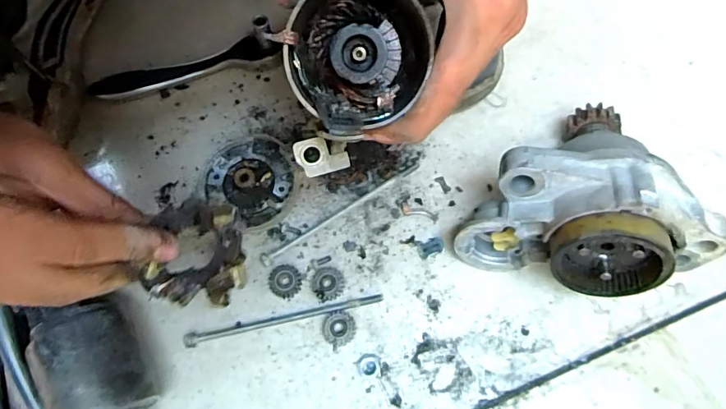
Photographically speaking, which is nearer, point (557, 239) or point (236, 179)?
point (557, 239)

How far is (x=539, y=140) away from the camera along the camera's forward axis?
0.339 m

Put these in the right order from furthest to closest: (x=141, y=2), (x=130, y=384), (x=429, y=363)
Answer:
(x=141, y=2) > (x=429, y=363) > (x=130, y=384)

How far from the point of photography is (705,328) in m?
0.290

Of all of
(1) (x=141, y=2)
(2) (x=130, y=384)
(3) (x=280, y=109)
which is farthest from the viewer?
(1) (x=141, y=2)

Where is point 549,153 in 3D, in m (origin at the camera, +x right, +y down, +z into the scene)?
(0.104, -0.029, 0.258)

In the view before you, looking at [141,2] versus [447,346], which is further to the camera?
[141,2]

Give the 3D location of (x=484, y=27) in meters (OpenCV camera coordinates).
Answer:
(0.050, -0.073, 0.191)

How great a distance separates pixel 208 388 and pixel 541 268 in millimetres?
225

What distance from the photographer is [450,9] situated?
19.2cm

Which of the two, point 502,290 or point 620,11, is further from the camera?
point 620,11

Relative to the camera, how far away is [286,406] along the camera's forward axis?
280mm

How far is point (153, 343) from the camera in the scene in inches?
11.61

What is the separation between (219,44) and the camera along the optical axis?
37.5 centimetres

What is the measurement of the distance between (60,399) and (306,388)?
0.130 m

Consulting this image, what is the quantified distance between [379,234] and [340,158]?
0.100m

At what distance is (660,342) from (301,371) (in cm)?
22.5

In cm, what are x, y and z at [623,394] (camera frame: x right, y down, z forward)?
(15.8, 11.5, 28.0)

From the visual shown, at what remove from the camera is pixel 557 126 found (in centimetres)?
34.2

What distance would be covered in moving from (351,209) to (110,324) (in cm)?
16.1

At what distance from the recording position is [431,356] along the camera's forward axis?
0.288 metres

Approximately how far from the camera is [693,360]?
11.19 inches
